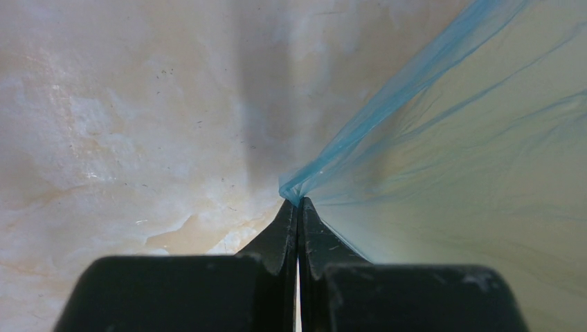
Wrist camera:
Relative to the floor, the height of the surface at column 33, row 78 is 0.000 m.
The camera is 0.136 m above the floor.
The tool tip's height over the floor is 0.022 m.
